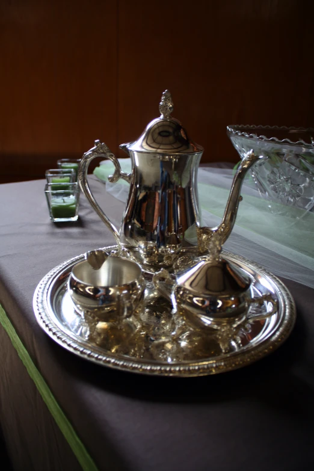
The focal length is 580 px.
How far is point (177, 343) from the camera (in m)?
0.654
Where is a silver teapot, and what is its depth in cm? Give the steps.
Pixel: (163, 191)
Edge pixels: (163, 94), (175, 258)
Apparent size = sqrt((175 - 163)**2 + (258 - 94)**2) = 164 px
True size ~ 21.9 cm
Depth = focal length * true size / apparent size = 580 * 21.9 / 164 = 77.5 cm
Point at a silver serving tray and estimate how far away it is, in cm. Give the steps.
Pixel: (165, 329)
Edge pixels: (38, 322), (289, 333)
Apparent size = sqrt((289 - 38)**2 + (333 - 322)**2) = 251 px
True size ~ 28.4 cm
Depth = focal length * true size / apparent size = 580 * 28.4 / 251 = 65.6 cm
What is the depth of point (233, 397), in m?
0.584
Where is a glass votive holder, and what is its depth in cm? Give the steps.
Pixel: (62, 202)
Edge pixels: (61, 183), (65, 221)
Apparent size = sqrt((65 - 61)**2 + (221 - 183)**2) = 38 px
True size ~ 7.0 cm
Depth = focal length * true size / apparent size = 580 * 7.0 / 38 = 106.8 cm
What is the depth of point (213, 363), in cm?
60.4
